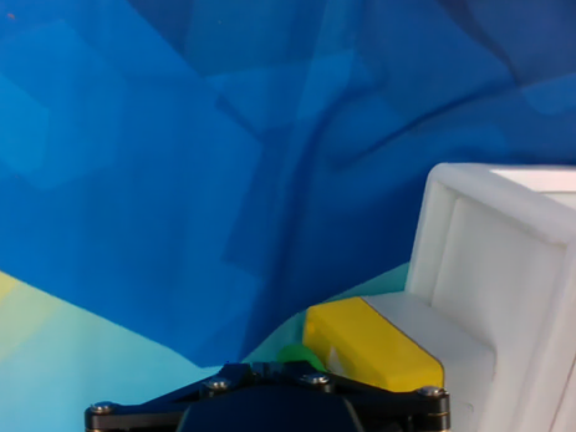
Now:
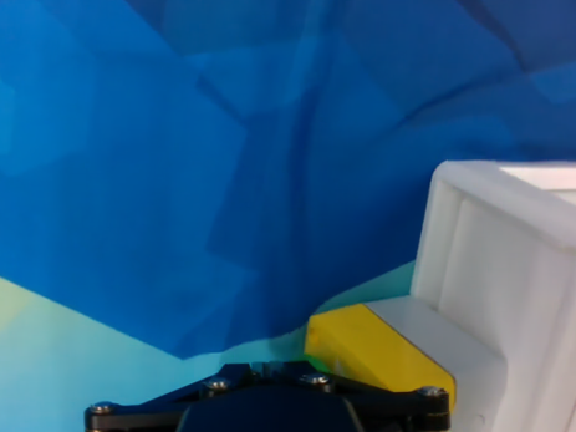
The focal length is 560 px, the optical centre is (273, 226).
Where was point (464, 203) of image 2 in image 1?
[458, 202]
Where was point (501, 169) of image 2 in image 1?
[494, 172]
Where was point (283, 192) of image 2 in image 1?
[292, 199]
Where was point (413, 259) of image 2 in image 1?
[409, 258]
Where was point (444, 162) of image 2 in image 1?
[439, 164]
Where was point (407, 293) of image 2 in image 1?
[402, 289]
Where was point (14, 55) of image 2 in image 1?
[48, 77]
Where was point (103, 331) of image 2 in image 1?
[125, 334]
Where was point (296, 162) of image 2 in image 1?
[305, 171]
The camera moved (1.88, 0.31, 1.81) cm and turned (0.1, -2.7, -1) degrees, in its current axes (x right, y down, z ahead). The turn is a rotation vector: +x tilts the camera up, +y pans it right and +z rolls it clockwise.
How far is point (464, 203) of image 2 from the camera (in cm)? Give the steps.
In image 1: (458, 202)
Lens distortion: small
With the camera's turn undone = (458, 202) rotated by (-0.1, 2.7, 1) degrees = (488, 206)
Shift in x = 488 - 464 = 24 px
Pixels from centre = 488 - 273 = 215 px
Depth = (focal length * move right - pixels from centre * move ahead) / shift = (560 * 1.88 - 215 * 1.81) / 24 = (1052.8 - 389.15) / 24 = 663.65 / 24 = 27.7 cm
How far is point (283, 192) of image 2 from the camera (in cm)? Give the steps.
In image 1: (292, 199)
Lens distortion: small
With the camera's turn undone = (292, 199) rotated by (-0.1, 2.7, 1) degrees = (319, 200)
Shift in x = 319 - 283 = 36 px
Pixels from centre = 319 - 273 = 46 px
Depth = (focal length * move right - pixels from centre * move ahead) / shift = (560 * 1.88 - 46 * 1.81) / 36 = (1052.8 - 83.26) / 36 = 969.54 / 36 = 26.9 cm
